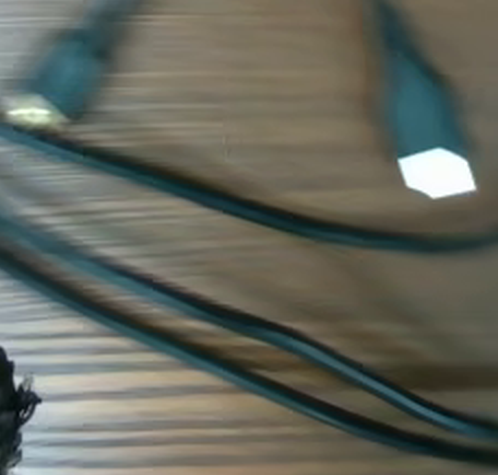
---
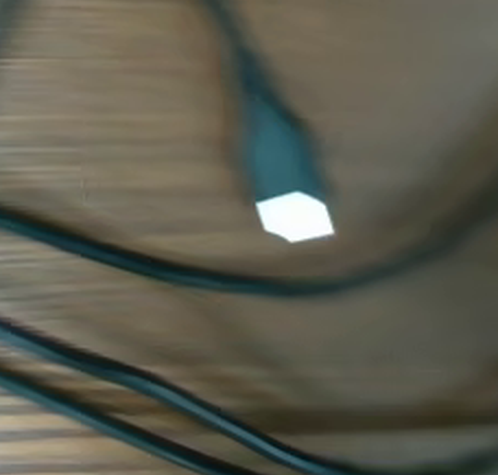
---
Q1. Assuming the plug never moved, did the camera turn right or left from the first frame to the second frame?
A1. right

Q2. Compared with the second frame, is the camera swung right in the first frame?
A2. no

